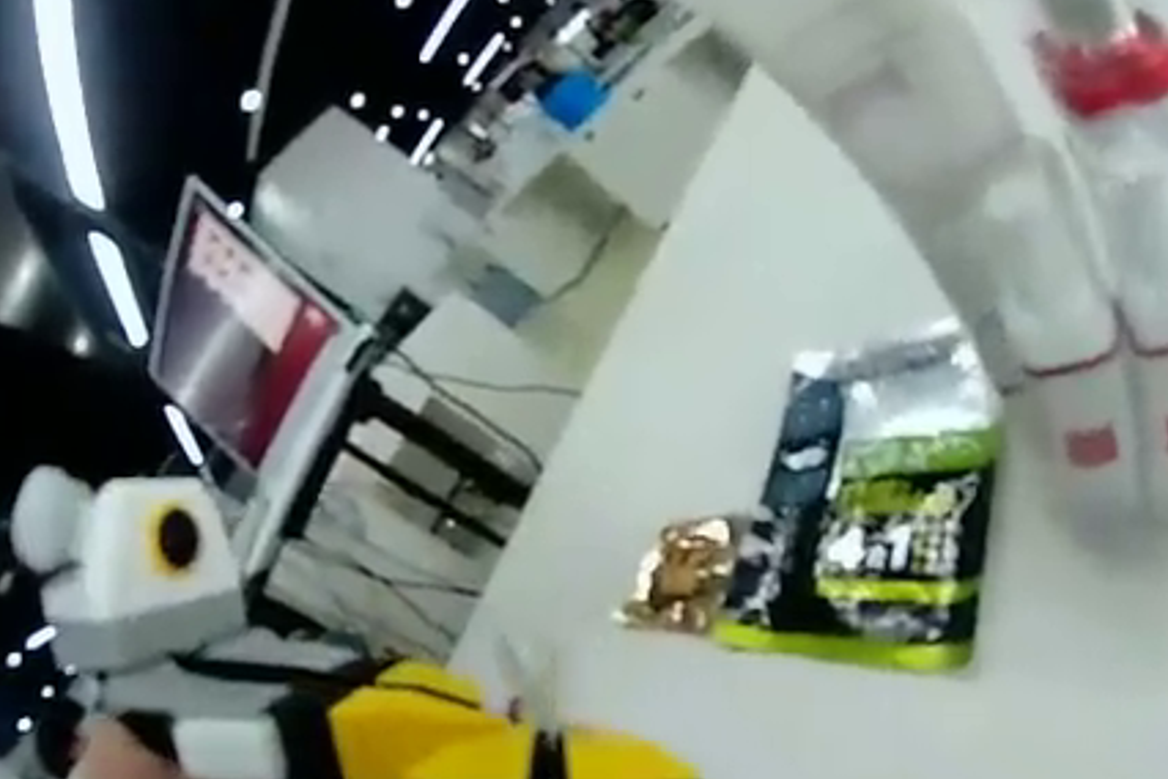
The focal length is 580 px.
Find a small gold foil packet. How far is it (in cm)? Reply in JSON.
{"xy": [681, 580], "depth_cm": 27.6}
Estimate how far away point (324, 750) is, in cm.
13.0
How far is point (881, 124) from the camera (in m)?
0.100
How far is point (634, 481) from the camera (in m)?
0.363
